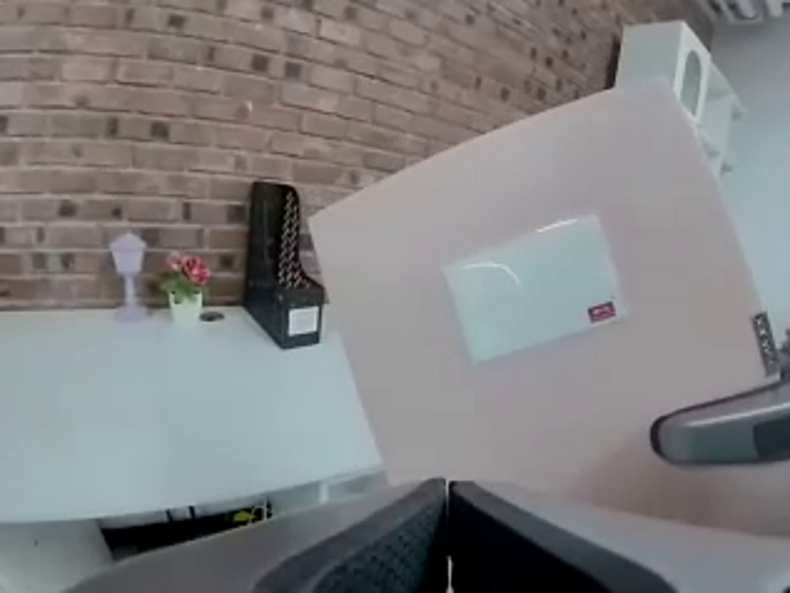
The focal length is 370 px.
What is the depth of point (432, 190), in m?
0.20
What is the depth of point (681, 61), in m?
1.09
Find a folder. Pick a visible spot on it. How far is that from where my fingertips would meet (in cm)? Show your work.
Where the fingertips would meet: at (464, 475), depth ≈ 11.0 cm
Folder: at (547, 330), depth ≈ 19.3 cm
Forward = object depth - fingertip depth = 19.3 - 11.0 = 8.3 cm
Right of the fingertips ≈ 4.9 cm
Down from the fingertips ≈ -3.9 cm
Distance = √(forward² + right² + down²) = √(8.3² + 4.9² + (-3.9)²) = 10.4 cm
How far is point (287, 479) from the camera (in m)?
0.42
